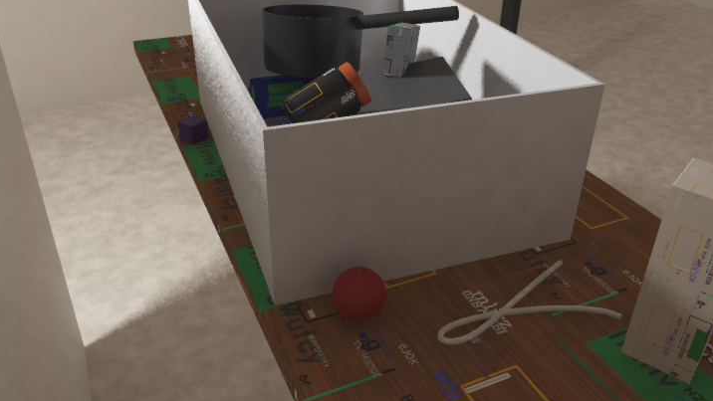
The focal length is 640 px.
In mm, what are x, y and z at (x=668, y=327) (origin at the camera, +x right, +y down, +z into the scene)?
(307, 125, 625)

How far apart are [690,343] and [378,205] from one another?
1.116ft

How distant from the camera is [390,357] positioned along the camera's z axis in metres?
0.664

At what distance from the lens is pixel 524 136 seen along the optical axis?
28.67 inches

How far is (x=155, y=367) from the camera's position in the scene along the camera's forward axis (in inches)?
72.34

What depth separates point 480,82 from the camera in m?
0.987

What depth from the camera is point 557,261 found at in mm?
806

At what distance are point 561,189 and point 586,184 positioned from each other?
0.661 ft

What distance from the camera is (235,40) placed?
1163 millimetres

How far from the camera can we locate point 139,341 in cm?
192.3

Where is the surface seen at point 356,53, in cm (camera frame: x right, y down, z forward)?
(-0.1, -24.6, 106.1)

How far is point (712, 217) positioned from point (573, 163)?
0.236m

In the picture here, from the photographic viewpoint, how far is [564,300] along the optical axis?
0.742m

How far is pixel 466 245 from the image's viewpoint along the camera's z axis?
2.577 ft

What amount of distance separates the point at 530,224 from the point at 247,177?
14.05 inches

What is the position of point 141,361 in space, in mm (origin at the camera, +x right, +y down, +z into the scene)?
(-613, 461, 1856)

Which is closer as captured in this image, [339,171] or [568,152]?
[339,171]

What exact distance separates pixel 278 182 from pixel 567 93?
1.119 ft

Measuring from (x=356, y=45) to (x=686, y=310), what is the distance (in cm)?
66.0
